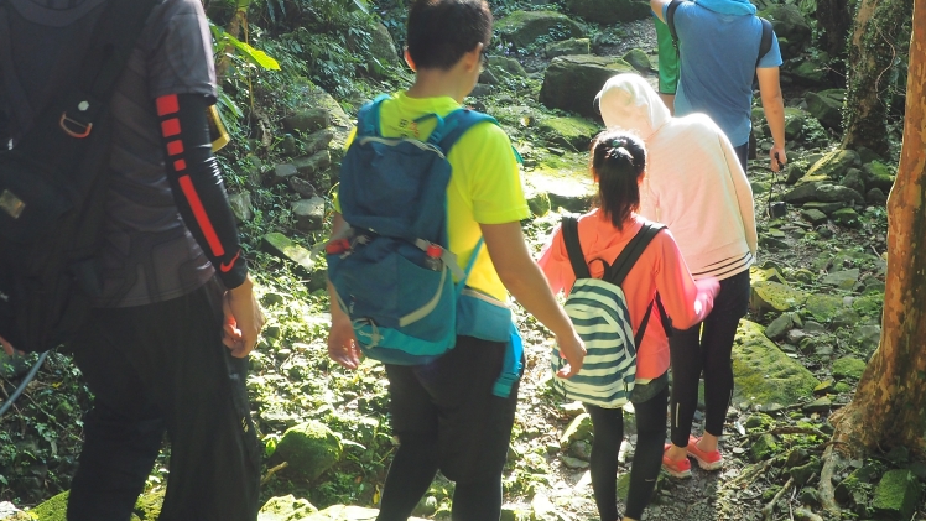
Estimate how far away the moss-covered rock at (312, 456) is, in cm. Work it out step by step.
Edge pixels: (289, 478), (337, 436)
True size ~ 26.5 cm
Apparent size = sqrt((337 - 289)**2 + (478 - 436)**2) = 64 px
Focal length ~ 970 px
Distance = focal length * true size / apparent size = 970 * 26.5 / 64 = 401.6 cm
